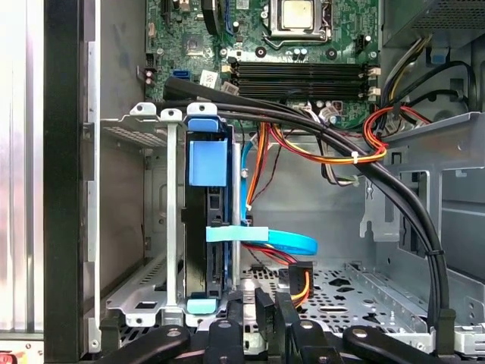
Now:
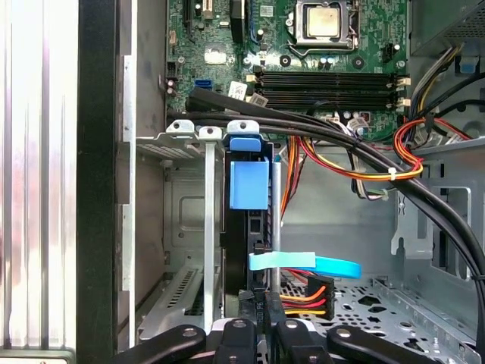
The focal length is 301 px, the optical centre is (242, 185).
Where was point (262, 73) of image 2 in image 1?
[237, 63]
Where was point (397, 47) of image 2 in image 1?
[368, 38]
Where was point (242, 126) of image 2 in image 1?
[201, 108]
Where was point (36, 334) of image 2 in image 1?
[22, 317]
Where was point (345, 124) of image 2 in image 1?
[316, 113]
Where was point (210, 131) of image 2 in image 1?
[171, 113]
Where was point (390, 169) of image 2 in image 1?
[353, 153]
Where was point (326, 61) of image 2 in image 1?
[300, 52]
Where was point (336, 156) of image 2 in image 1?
[310, 144]
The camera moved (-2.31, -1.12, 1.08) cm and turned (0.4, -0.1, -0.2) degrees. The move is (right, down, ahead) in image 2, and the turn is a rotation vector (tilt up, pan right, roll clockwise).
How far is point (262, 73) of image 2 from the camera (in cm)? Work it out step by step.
In image 1: (237, 63)
Lens distortion: small
Corrected for the turn = (237, 63) rotated by (-0.4, 0.1, 0.2) degrees = (238, 65)
Parallax in x = 238 - 262 = -24 px
Pixels from centre = 238 - 242 = -4 px
Depth = (focal length * move right - pixels from centre * move ahead) / parallax = (301 * (-2.31) - (-4) * 1.08) / (-24) = (-695.31 - (-4.32)) / (-24) = -690.99 / (-24) = 28.8 cm
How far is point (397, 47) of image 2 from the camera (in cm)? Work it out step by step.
In image 1: (368, 38)
Lens distortion: small
Corrected for the turn = (368, 38) rotated by (-0.4, 0.1, 0.2) degrees = (369, 41)
Parallax in x = 369 - 397 = -28 px
Pixels from centre = 369 - 242 = 127 px
Depth = (focal length * move right - pixels from centre * move ahead) / parallax = (301 * (-2.31) - 127 * 1.08) / (-28) = (-695.31 - 137.16) / (-28) = -832.47 / (-28) = 29.7 cm
